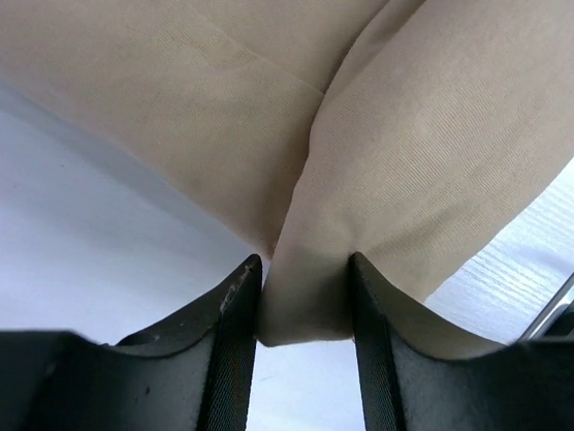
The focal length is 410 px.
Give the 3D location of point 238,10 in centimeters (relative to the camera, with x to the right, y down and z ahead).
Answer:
(-1.7, -7.3, 14.4)

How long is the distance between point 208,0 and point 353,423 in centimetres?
23.5

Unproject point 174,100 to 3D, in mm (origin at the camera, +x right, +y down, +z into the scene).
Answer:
(-41, -42, 151)

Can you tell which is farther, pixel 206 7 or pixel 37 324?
pixel 37 324

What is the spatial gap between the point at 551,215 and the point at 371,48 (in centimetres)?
13.8

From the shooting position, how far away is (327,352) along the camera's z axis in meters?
0.217

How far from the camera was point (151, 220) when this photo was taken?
0.562 feet

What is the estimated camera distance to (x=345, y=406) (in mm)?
236

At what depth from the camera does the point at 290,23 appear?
14.8cm

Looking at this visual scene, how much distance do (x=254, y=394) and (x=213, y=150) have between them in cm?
13.7

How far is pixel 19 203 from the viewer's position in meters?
0.160

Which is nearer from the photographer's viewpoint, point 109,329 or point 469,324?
point 109,329

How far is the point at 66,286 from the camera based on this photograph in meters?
0.178

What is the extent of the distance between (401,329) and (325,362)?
0.150 m

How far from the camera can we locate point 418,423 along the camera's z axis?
6.1cm

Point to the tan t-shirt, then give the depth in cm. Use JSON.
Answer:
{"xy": [415, 167], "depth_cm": 14.4}

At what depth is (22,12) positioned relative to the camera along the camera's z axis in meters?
0.135

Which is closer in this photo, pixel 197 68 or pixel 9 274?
pixel 197 68
